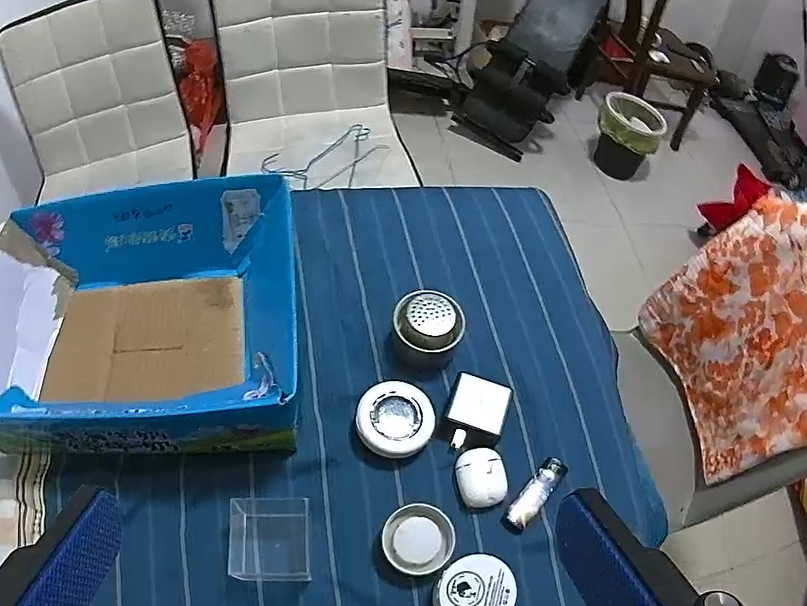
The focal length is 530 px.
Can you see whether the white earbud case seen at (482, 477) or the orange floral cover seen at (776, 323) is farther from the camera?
The orange floral cover is more distant.

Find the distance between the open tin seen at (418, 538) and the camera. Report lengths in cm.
Looks like 42 centimetres.

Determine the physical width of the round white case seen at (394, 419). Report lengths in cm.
7 centimetres wide.

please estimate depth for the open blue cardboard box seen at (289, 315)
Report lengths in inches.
Roughly 17 inches.

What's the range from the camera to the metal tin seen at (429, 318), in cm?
It's roughly 49 centimetres from the lens.

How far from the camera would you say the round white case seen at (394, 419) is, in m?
It's about 0.48 metres away.

